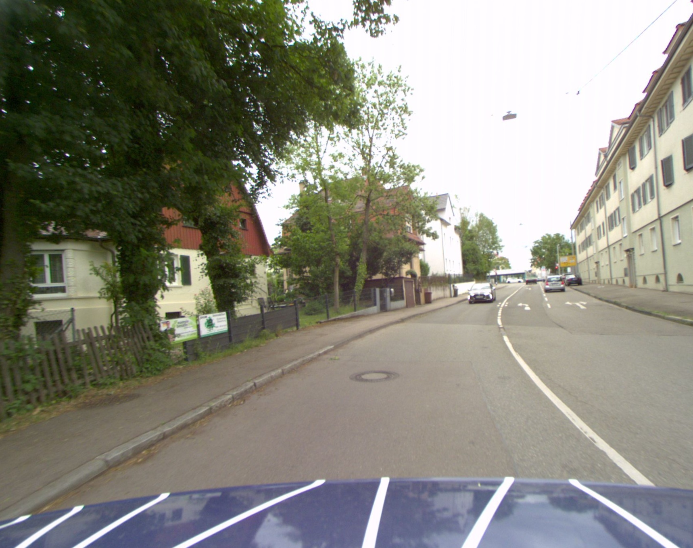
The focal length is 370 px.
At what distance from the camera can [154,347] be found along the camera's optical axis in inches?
289

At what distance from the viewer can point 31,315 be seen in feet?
20.4

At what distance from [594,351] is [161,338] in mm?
9356

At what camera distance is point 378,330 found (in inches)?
506

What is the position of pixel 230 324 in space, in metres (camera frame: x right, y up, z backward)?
(-2.87, -1.32, -9.70)

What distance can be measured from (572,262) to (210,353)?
6242 centimetres

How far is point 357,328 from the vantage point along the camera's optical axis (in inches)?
525

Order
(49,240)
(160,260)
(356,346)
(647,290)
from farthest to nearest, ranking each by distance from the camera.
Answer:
1. (647,290)
2. (356,346)
3. (160,260)
4. (49,240)

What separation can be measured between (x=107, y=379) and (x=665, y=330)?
46.7 feet

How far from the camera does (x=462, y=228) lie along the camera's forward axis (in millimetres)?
56696

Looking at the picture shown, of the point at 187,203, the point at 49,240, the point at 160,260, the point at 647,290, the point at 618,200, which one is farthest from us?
the point at 618,200

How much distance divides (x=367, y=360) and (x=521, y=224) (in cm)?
3456

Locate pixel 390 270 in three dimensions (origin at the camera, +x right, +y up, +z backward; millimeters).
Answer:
(3103, 144, -24334)

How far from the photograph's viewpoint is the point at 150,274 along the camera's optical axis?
7154mm

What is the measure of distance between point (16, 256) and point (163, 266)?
6.77ft

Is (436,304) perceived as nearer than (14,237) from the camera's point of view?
No

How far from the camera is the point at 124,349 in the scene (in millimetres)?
6671

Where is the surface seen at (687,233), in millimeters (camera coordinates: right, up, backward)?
(16400, 1948, -15966)

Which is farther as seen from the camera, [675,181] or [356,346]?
[675,181]

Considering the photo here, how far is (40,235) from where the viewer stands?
18.1ft

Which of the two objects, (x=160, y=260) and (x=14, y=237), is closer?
(x=14, y=237)

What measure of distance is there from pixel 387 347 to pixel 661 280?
2116cm

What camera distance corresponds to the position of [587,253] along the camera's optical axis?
49.2 metres
